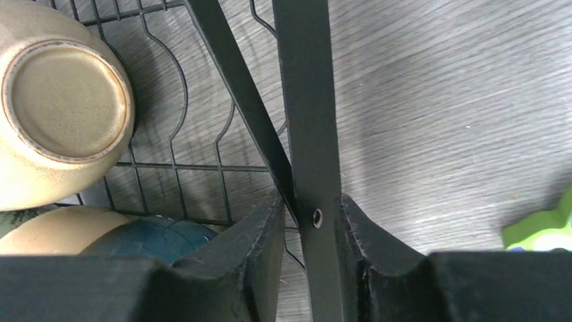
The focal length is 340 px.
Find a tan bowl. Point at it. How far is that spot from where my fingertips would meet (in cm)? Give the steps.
Where the fingertips would meet: pixel (308, 200), depth ≈ 14.9 cm
Tan bowl: pixel (55, 115), depth ≈ 17.1 cm
Forward = object depth − fingertip depth = 17.1 − 14.9 = 2.2 cm
Right of the fingertips ≈ -12.8 cm
Down from the fingertips ≈ -4.0 cm
Distance = √(forward² + right² + down²) = √(2.2² + (-12.8)² + (-4.0)²) = 13.6 cm
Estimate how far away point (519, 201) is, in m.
0.164
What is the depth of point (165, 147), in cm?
24.2
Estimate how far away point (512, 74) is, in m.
0.149
